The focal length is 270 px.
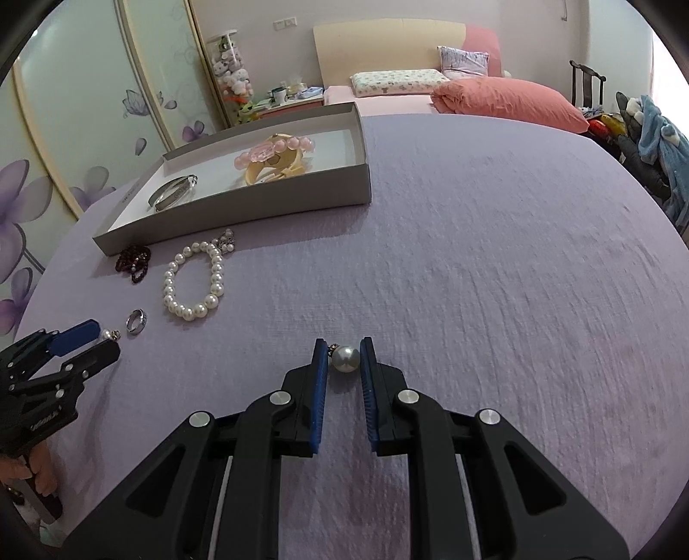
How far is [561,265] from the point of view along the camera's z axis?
0.463 feet

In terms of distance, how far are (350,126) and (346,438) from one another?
344 millimetres

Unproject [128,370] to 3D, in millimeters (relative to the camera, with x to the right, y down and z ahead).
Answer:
(-157, 67, 138)

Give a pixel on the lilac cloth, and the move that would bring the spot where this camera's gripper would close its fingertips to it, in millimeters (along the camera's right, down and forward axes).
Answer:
(474, 259), offset (83, -50, 27)

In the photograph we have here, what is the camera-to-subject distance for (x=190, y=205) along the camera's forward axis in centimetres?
19.1

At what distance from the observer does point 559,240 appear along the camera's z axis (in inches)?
6.09

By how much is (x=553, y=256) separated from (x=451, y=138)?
20.2 cm

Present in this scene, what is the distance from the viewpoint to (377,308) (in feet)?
0.48

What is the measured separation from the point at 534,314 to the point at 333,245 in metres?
0.14

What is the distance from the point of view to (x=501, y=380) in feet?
0.35

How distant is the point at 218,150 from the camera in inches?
13.41

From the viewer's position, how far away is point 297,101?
5.066ft

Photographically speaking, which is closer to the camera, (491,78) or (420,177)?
(420,177)

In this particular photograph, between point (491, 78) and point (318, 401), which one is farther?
point (491, 78)

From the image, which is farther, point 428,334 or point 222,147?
point 222,147

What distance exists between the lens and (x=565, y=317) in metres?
0.12

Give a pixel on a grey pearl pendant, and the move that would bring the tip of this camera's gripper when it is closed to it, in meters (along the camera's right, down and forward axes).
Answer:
(346,359), offset (0.000, 0.001, -0.008)

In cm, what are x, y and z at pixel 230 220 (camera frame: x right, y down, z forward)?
(-9.7, -5.1, 20.9)

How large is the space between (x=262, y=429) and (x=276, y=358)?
7.7 cm
